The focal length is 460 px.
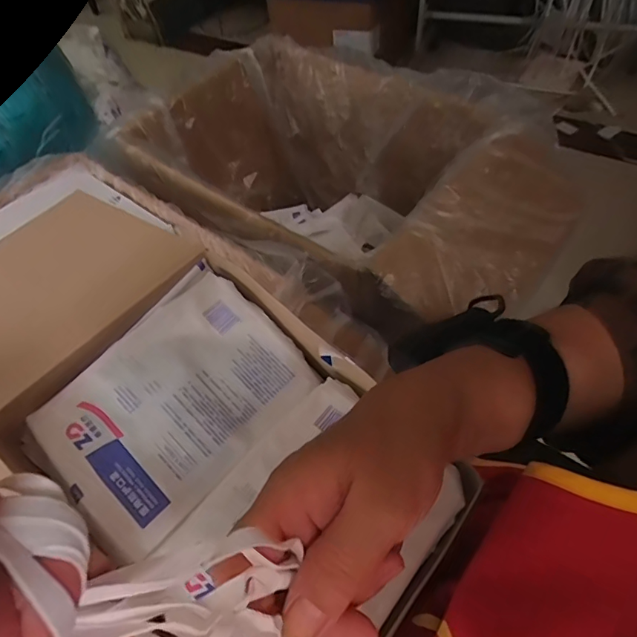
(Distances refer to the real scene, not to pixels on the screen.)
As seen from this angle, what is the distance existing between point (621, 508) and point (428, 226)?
0.497 meters

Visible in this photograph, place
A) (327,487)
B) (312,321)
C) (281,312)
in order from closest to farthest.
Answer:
(327,487) → (281,312) → (312,321)

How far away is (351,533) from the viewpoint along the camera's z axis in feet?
0.590

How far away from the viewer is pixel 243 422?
0.336m

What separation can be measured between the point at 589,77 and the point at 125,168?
214.4cm

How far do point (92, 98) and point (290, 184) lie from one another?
68.5 centimetres

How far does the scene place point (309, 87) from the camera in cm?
99.8

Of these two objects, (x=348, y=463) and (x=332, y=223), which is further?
(x=332, y=223)

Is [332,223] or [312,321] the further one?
[332,223]

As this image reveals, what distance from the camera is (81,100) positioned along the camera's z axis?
1357 millimetres

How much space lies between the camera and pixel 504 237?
0.695m

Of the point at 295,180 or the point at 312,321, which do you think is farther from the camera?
the point at 295,180

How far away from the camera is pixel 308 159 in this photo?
119.1 cm

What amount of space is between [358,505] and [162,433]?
184 millimetres

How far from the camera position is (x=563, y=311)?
272mm

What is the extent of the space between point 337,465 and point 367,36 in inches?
81.42

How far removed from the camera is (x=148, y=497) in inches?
11.93

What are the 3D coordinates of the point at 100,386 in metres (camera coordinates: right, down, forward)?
(-0.154, 0.048, 0.329)

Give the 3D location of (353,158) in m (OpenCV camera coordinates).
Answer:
(0.082, -0.374, 1.086)

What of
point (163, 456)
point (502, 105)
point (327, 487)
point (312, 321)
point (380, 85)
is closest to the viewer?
point (327, 487)

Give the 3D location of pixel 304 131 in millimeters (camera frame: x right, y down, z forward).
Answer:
(-33, -452, 1125)

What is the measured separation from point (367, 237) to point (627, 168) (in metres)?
1.030

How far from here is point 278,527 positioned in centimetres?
18.6
